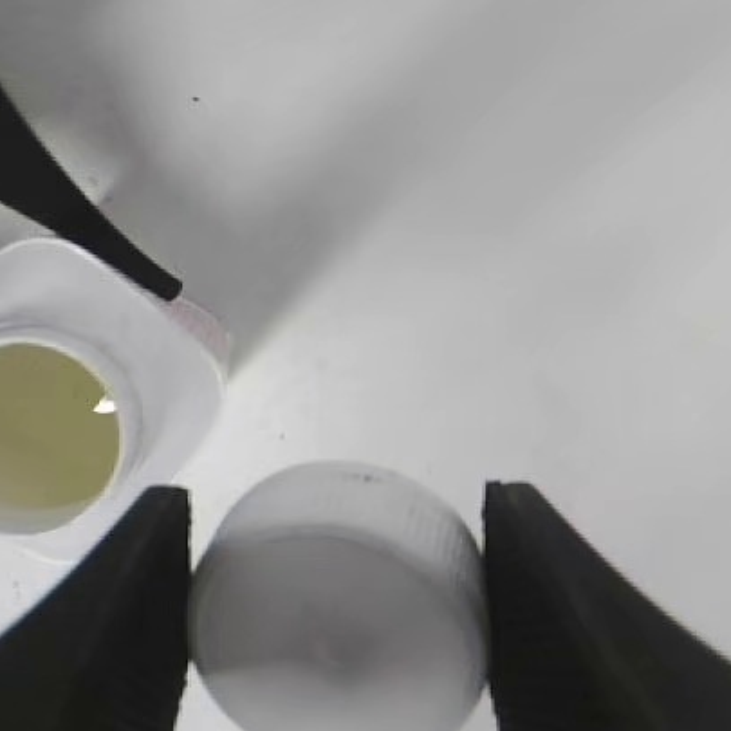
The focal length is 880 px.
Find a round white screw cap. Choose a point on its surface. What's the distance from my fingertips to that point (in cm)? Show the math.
Where the fingertips would meet: pixel (340, 551), depth: about 12.1 cm
Round white screw cap: pixel (340, 612), depth: about 10.7 cm
Forward = object depth - fingertip depth = 10.7 - 12.1 = -1.4 cm
Right of the fingertips: about 0.0 cm
Down from the fingertips: about 0.5 cm
Straight-line distance = sqrt(forward^2 + right^2 + down^2) = sqrt((-1.4)^2 + 0.0^2 + 0.5^2) = 1.5 cm
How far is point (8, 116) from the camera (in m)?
0.179
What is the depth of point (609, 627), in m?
0.083
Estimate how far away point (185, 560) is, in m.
0.110
